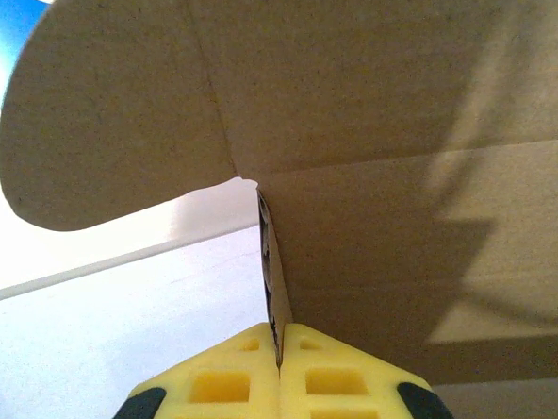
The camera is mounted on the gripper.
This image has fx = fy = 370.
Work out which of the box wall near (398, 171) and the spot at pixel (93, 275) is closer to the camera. box wall near (398, 171)
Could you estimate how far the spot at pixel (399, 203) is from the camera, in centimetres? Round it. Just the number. 9
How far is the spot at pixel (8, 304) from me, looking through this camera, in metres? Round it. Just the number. 0.38
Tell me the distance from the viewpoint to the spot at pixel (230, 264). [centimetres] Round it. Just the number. 41
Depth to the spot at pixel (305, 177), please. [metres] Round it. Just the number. 0.08
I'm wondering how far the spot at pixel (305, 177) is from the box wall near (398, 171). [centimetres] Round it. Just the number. 2
